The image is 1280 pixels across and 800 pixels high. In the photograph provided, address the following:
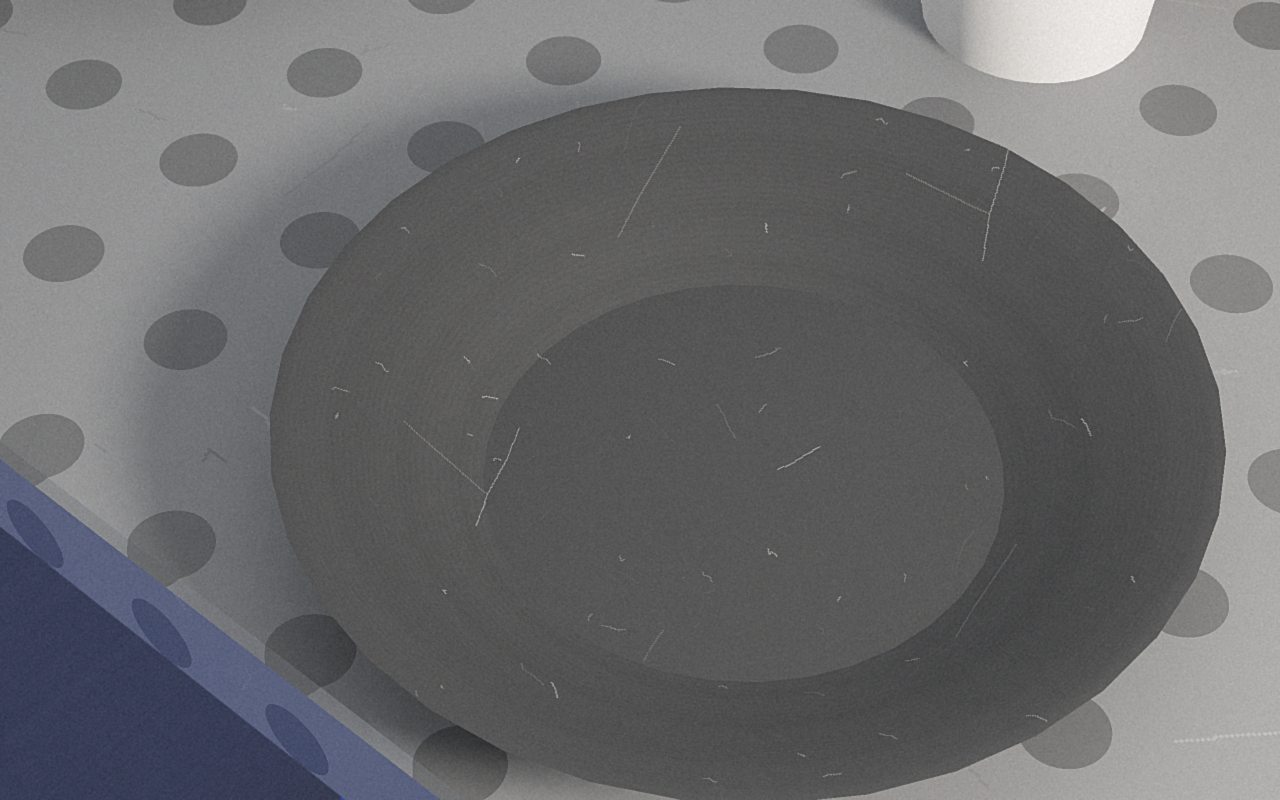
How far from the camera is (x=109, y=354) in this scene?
1.623 feet

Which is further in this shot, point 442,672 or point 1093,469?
point 1093,469

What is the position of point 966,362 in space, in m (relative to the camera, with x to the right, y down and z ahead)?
(0.061, -0.007, 0.484)

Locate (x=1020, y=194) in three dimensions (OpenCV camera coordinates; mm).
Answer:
(72, -39, 492)

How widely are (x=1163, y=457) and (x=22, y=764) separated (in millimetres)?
865

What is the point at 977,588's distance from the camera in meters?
0.449

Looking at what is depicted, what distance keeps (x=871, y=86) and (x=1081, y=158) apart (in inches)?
1.86

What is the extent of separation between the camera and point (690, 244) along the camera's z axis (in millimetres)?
502

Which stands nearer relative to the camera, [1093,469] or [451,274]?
[1093,469]

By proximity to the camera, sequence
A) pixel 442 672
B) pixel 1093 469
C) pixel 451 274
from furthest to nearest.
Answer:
pixel 451 274, pixel 1093 469, pixel 442 672

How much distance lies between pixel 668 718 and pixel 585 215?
0.386ft

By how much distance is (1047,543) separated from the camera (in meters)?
0.451

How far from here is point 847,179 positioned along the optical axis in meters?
0.503

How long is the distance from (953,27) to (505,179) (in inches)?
4.29

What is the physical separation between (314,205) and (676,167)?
75 millimetres

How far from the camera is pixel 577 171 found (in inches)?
19.77

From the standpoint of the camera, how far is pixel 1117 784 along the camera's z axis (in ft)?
1.402

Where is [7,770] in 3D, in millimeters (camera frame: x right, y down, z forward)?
(-294, 172, 1203)

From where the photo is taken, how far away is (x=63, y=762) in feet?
4.055

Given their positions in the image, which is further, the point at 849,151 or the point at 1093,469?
the point at 849,151

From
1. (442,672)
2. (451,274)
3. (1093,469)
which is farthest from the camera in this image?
(451,274)

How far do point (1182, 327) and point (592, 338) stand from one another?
11.0 cm

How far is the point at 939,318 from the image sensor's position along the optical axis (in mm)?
490
